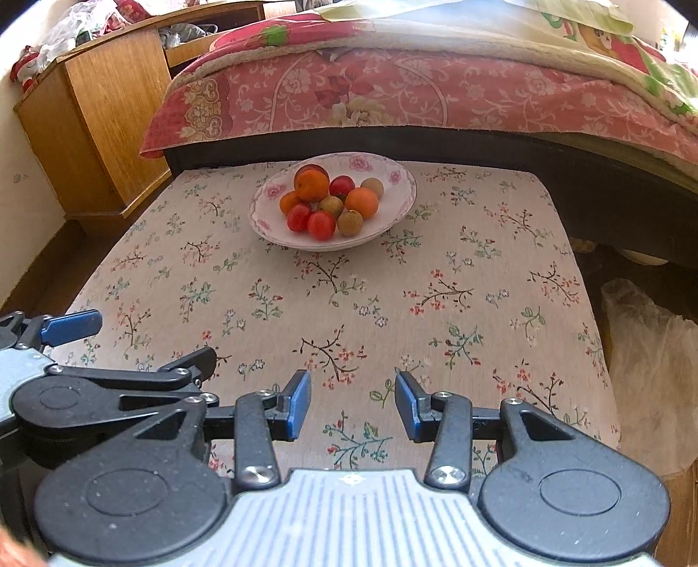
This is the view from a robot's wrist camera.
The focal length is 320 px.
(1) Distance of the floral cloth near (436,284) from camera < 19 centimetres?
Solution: Nope.
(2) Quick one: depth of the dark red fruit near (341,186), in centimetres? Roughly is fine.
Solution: The depth is 34 centimetres.
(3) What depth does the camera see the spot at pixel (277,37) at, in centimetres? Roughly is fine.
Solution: It's about 33 centimetres away.
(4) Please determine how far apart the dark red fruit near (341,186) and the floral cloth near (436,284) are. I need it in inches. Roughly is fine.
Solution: Roughly 6 inches.
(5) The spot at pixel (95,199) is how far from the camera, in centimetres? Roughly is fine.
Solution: It's 72 centimetres away.
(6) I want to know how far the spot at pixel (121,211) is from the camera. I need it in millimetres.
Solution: 738 millimetres, roughly.
